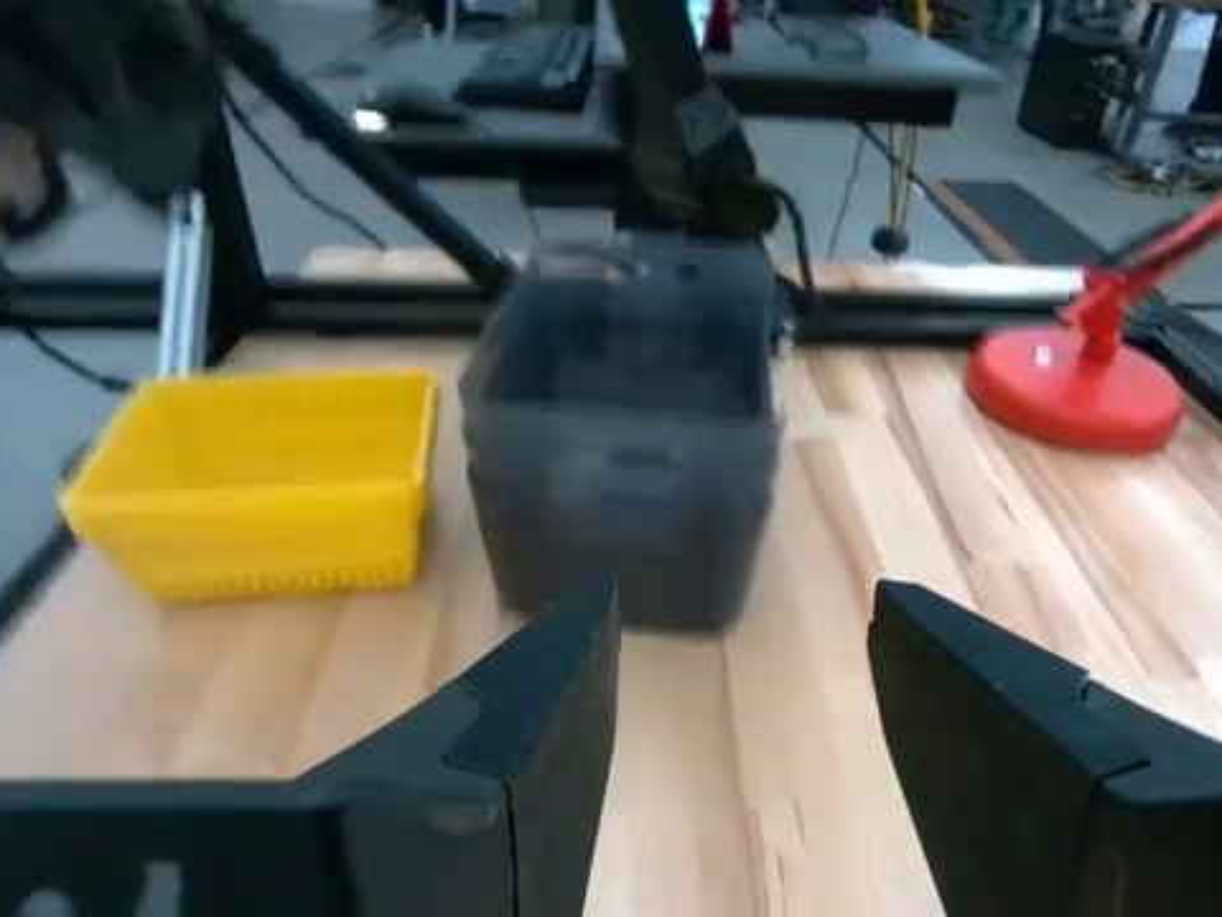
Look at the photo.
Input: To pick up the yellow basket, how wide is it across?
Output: roughly 155 millimeters
